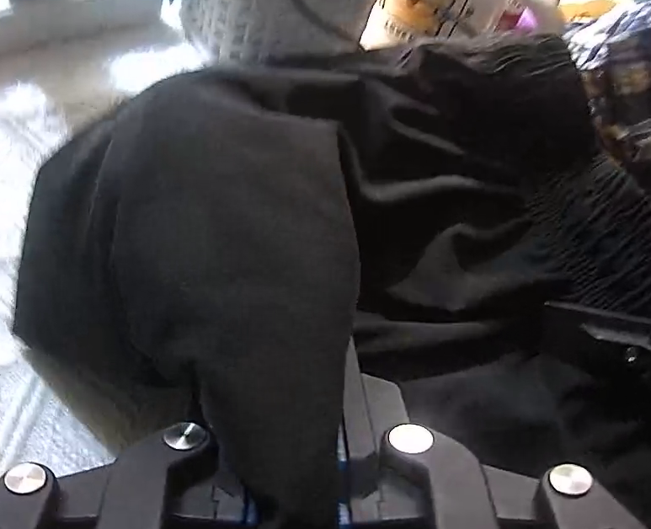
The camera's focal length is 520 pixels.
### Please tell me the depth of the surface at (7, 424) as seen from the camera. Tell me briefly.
0.131 metres from the camera.

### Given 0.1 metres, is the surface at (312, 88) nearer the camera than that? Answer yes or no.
no

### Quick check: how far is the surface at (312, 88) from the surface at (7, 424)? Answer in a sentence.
They're about 0.146 metres apart.

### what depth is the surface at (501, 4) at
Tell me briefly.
Roughly 0.284 metres from the viewpoint.

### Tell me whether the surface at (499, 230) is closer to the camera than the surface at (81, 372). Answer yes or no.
no

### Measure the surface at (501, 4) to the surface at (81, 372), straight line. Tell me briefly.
0.306 metres or so.

